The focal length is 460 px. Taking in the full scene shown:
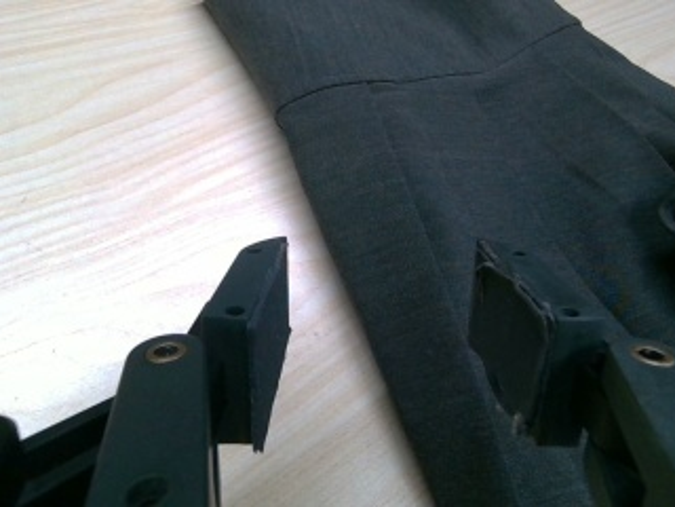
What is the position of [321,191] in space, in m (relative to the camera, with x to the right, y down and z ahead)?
(-0.006, -0.026, 0.191)

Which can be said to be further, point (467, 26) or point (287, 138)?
point (467, 26)

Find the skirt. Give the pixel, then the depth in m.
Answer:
(446, 136), 0.219 m

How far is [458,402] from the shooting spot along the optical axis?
13.7 cm

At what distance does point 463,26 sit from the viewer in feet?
0.911

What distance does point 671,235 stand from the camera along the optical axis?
0.691 feet

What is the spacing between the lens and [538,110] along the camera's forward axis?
253 mm

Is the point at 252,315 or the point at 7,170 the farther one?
the point at 7,170

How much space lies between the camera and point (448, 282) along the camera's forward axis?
167 millimetres

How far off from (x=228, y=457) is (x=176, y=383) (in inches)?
3.31

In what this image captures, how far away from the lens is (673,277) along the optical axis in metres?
0.200

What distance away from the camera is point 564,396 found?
0.073 m

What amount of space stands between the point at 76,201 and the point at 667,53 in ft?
1.311

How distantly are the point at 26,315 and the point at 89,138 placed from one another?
8.1cm

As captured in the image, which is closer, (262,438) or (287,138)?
(262,438)

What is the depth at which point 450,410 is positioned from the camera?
13.7 cm

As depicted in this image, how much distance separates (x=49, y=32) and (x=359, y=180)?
172mm

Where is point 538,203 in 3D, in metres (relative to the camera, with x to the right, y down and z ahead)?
(0.095, -0.023, 0.214)
